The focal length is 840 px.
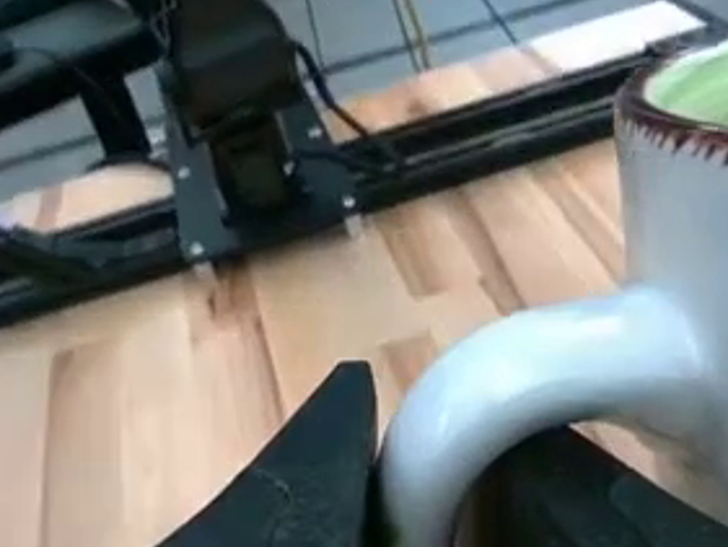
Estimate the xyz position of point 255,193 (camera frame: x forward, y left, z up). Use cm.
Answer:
(57.7, 7.6, 5.6)

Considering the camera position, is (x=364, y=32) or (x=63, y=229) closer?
(x=63, y=229)

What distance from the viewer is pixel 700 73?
0.116 meters

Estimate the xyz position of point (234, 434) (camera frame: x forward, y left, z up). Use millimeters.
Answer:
(461, 71, -88)

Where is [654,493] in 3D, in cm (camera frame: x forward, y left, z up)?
(7.0, -2.4, -1.8)

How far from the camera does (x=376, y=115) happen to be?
0.697m

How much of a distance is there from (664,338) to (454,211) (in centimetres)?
50.1

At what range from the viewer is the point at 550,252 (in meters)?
0.526

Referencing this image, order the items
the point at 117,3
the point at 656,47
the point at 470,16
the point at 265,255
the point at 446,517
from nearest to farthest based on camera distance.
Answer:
the point at 446,517 → the point at 265,255 → the point at 656,47 → the point at 117,3 → the point at 470,16

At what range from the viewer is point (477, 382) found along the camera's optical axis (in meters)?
0.082

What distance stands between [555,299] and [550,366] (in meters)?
0.424

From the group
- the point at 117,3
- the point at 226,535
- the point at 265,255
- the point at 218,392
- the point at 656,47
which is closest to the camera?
the point at 226,535

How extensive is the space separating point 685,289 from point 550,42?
2.334 feet

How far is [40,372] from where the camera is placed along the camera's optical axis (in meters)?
0.531

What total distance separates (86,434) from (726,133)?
46.3 centimetres

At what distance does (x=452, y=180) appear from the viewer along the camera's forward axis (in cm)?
60.1

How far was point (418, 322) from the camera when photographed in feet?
1.645

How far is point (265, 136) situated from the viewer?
21.93 inches

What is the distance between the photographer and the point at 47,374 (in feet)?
1.736

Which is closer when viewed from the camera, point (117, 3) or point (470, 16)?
point (117, 3)

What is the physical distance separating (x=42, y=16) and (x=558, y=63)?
536 mm
